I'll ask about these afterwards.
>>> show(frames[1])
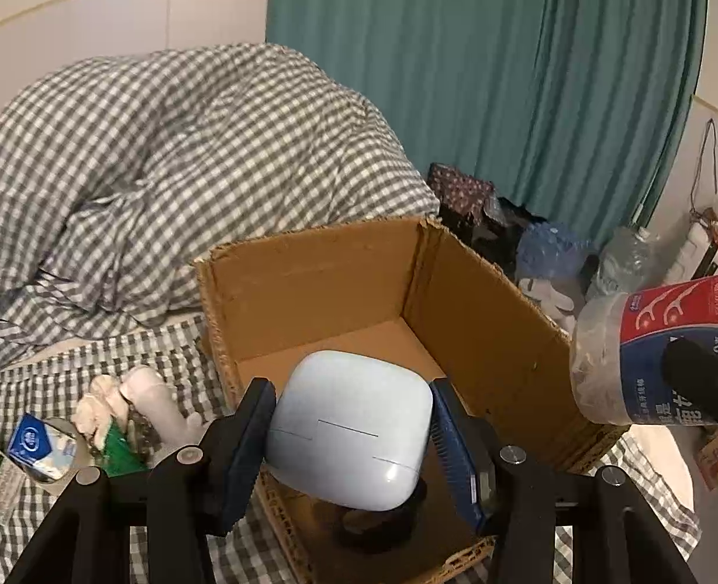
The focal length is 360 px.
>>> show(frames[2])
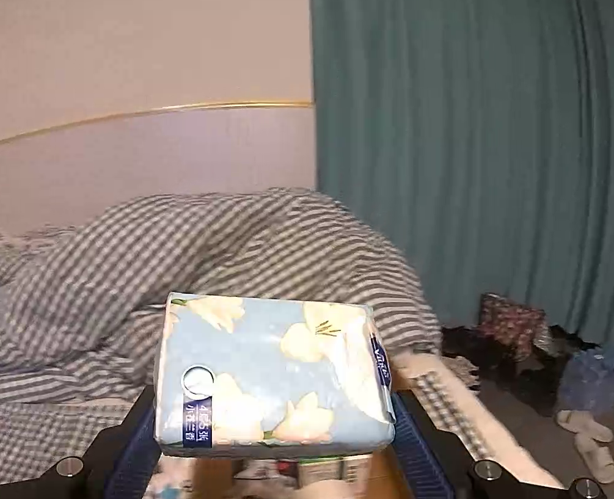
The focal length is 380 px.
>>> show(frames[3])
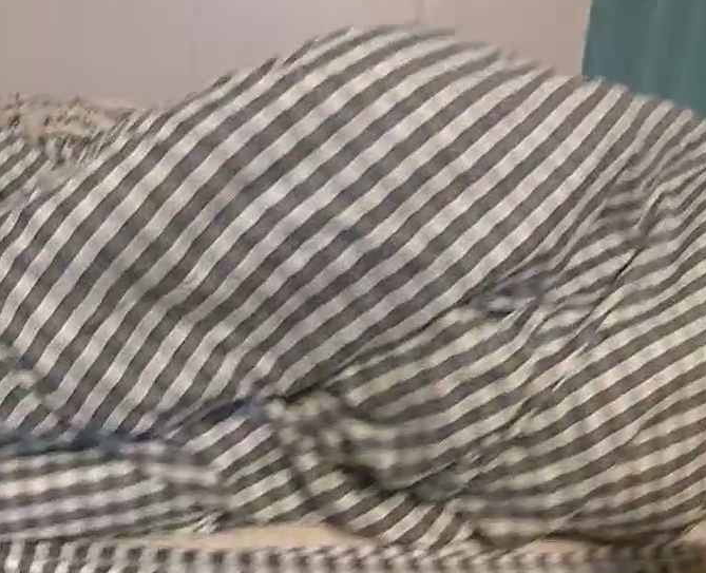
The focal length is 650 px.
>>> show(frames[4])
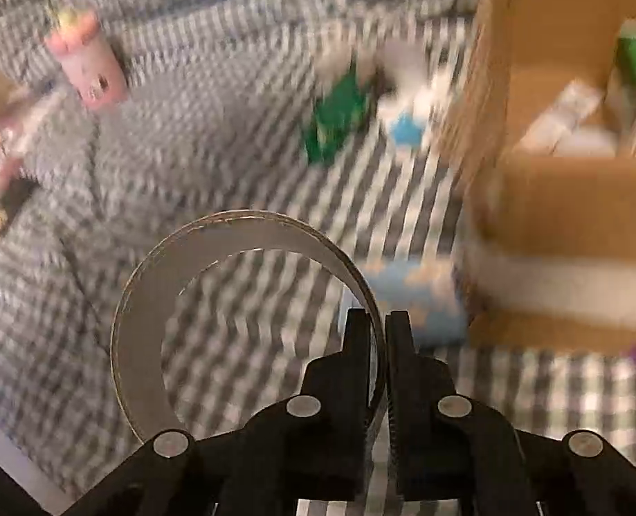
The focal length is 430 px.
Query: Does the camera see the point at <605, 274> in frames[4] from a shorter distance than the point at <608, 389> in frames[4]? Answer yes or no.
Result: yes
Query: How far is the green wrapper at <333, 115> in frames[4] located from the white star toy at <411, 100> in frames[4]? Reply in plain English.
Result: The estimated distance from the white star toy at <411, 100> in frames[4] to the green wrapper at <333, 115> in frames[4] is 6.8 centimetres.
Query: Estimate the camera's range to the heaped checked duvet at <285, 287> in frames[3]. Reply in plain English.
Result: Seen from the camera, the heaped checked duvet at <285, 287> in frames[3] lies at a depth of 36.9 centimetres.
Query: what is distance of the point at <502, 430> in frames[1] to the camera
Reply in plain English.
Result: The point at <502, 430> in frames[1] appears at a camera distance of 30.7 centimetres.
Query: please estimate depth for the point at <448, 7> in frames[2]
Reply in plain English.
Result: The distance from the camera to the point at <448, 7> in frames[2] comes out to 139.7 centimetres.
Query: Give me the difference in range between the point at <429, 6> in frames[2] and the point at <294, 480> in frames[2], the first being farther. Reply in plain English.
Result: The point at <429, 6> in frames[2] is more remote from the camera than the point at <294, 480> in frames[2] by 102.1 centimetres.
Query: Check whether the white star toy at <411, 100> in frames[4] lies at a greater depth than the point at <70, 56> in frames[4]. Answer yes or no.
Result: no
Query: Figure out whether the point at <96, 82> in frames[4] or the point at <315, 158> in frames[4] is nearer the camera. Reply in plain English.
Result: In the comparison between the point at <315, 158> in frames[4] and the point at <96, 82> in frames[4], the closer to the camera is the point at <315, 158> in frames[4].
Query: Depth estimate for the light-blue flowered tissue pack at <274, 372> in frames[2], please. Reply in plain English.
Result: The range from the camera to the light-blue flowered tissue pack at <274, 372> in frames[2] is 10.6 centimetres.
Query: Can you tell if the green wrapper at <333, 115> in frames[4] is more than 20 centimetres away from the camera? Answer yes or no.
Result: yes
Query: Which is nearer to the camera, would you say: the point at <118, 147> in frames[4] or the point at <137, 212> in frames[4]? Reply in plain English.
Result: Of the two, the point at <118, 147> in frames[4] and the point at <137, 212> in frames[4], the one nearest the camera is the point at <137, 212> in frames[4].
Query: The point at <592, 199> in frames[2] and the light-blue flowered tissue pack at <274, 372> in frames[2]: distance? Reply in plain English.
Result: The vector from the point at <592, 199> in frames[2] to the light-blue flowered tissue pack at <274, 372> in frames[2] has a length of 229.1 centimetres.
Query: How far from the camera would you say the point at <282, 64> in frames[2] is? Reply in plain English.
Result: The point at <282, 64> in frames[2] has a depth from the camera of 131.6 centimetres.
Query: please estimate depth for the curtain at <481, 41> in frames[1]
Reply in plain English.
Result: The camera depth at the curtain at <481, 41> in frames[1] is 140.8 centimetres.
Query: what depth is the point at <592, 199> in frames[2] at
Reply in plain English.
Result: The distance from the camera to the point at <592, 199> in frames[2] is 167.6 centimetres.
